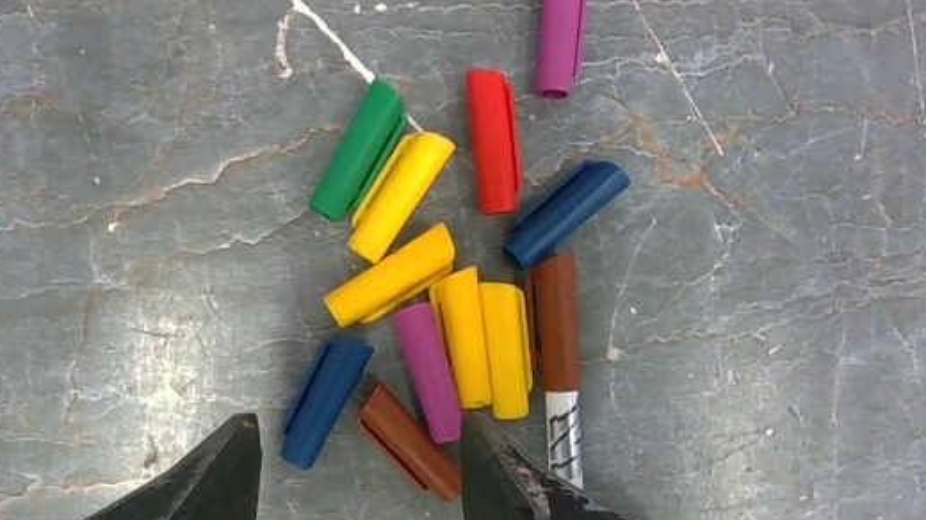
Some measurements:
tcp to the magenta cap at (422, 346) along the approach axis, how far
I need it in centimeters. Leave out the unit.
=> 4.9
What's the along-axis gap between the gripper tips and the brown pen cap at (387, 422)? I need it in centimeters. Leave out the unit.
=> 3.2
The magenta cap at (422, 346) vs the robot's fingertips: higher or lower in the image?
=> higher
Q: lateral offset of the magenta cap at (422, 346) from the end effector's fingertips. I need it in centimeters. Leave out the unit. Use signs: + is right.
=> +1.9
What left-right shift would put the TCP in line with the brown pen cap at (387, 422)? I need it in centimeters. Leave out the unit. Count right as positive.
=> +0.8
